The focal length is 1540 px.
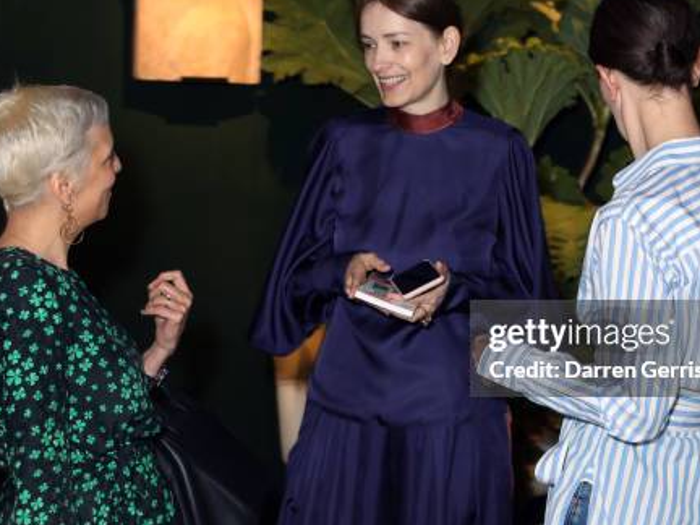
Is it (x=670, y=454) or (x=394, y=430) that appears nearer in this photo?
(x=670, y=454)

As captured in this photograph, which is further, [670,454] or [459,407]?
[459,407]

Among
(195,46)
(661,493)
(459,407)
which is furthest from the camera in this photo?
(195,46)

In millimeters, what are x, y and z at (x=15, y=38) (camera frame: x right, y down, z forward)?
(-949, -637, 4393)

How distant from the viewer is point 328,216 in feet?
11.5

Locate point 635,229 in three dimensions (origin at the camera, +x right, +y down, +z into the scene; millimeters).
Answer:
(414, -48, 2226)

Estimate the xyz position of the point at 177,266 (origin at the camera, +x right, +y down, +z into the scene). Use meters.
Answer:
(-0.55, 0.01, 4.94)

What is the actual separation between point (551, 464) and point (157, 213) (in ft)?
8.56

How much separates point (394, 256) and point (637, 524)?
1139mm

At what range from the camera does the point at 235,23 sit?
4770mm

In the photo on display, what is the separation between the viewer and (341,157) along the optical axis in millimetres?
3482

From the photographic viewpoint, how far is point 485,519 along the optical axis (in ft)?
11.2

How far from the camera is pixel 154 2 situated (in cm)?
463

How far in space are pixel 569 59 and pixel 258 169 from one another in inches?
42.3

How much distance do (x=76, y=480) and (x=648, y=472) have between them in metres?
0.92

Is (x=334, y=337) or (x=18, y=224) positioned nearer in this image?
(x=18, y=224)

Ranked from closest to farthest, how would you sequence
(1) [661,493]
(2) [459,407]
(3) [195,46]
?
(1) [661,493] → (2) [459,407] → (3) [195,46]

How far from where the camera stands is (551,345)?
3536mm

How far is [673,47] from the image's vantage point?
236cm

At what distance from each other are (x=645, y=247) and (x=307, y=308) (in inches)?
55.9

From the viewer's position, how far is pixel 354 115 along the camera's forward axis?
353 centimetres

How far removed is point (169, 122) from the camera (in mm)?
4822

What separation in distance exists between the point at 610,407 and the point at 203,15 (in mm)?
2712
